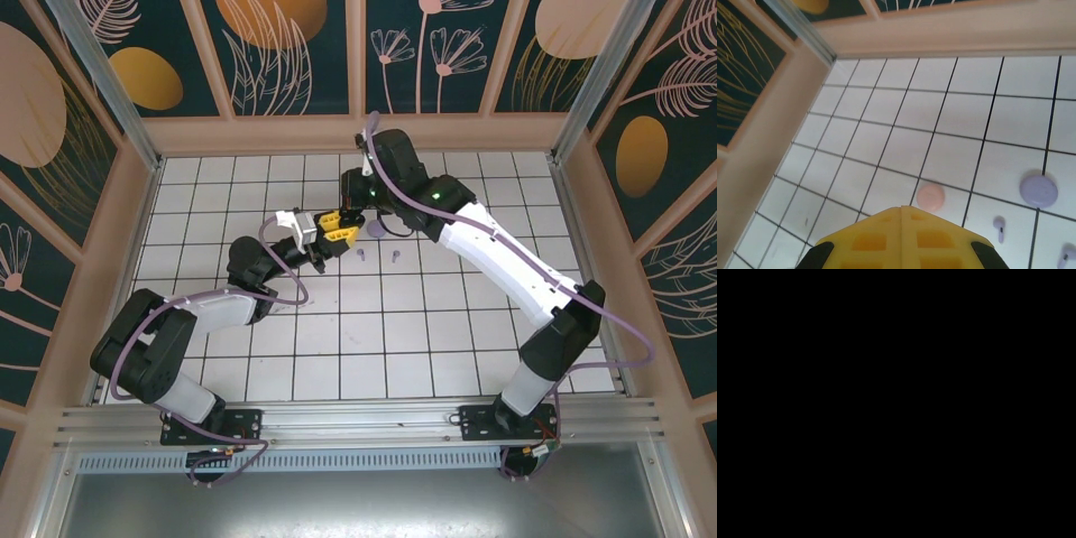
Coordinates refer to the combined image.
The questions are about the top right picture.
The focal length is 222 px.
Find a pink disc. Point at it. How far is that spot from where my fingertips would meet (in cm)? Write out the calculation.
Where the fingertips would meet: at (901, 218), depth ≈ 9.3 cm
Pink disc: at (930, 196), depth ≈ 38.9 cm
Ahead = object depth − fingertip depth = 38.9 − 9.3 = 29.6 cm
Right of the fingertips ≈ 5.8 cm
Down from the fingertips ≈ 7.0 cm
Straight-line distance = √(ahead² + right² + down²) = √(29.6² + 5.8² + 7.0²) = 31.0 cm
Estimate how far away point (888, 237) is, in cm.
6.7
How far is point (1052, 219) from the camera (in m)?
0.320
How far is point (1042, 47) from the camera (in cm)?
44.3
